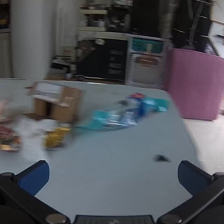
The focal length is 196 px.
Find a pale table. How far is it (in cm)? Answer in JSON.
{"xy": [114, 161], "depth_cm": 36.3}
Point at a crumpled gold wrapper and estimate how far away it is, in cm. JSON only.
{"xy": [57, 138], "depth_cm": 36.7}
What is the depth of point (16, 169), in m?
0.313
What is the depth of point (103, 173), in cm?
33.3
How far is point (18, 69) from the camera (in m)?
2.203
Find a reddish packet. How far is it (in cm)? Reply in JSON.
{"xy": [3, 137], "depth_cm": 35.7}
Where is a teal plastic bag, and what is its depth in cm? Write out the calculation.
Position in the image: (122, 116)
Edge pixels: (117, 102), (128, 127)
Apparent size = sqrt((128 - 117)^2 + (127 - 102)^2) = 27 px
Physical size: about 6.5 cm
Distance from the camera = focal length * physical size / apparent size = 196 * 6.5 / 27 = 47.2 cm
